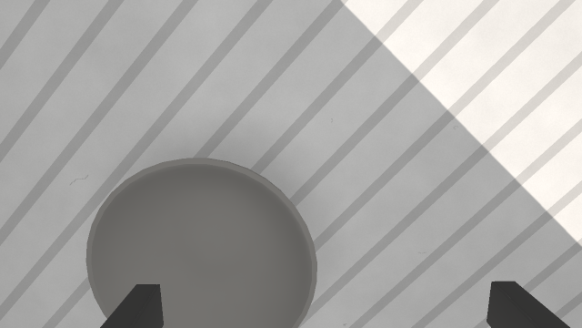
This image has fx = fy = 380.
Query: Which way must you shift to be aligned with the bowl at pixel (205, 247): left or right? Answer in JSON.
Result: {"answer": "left"}
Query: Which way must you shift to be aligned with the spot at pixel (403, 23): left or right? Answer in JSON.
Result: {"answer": "right"}
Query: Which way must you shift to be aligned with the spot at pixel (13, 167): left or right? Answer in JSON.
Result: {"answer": "left"}
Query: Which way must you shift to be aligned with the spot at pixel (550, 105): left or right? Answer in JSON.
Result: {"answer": "right"}
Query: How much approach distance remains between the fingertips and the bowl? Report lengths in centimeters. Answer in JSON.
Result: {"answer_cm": 13.9}
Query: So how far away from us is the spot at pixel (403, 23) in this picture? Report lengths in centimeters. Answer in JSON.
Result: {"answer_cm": 22.9}
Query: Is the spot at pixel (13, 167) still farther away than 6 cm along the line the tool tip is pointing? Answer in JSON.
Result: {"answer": true}
